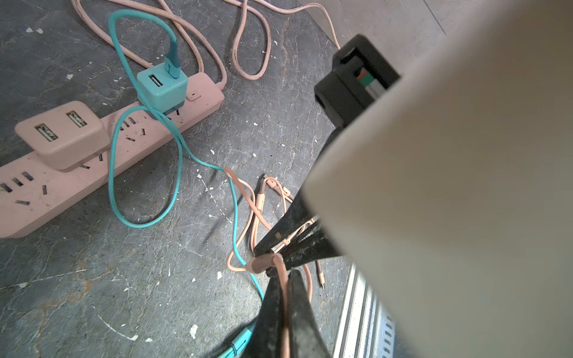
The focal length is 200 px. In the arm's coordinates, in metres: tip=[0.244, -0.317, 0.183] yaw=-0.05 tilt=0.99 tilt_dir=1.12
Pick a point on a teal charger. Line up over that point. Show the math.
Teal charger: at (164, 90)
Spot straight below the gripper: (209, 272)
Offset right in the picture: about -0.080 m
Offset up in the picture: about 0.148 m
Picture right, in the arm's axes = (cos(yaw), sin(yaw)) = (cos(-0.05), sin(-0.05)) = (0.999, -0.050)
Picture up, in the arm's axes = (-sin(yaw), cos(yaw)) = (0.050, 0.999)
Move = offset right * picture right + offset up * picture up = -0.080 * (0.999, -0.050) + 0.148 * (0.050, 0.999) = (-0.073, 0.152) m
New position = tip + move = (0.244, -0.317) + (-0.073, 0.152) = (0.171, -0.165) m
Distance to move = sqrt((-0.073)^2 + 0.152^2) = 0.169 m
Lined up before moving (within 0.02 m)? 0.169 >= 0.02, so no
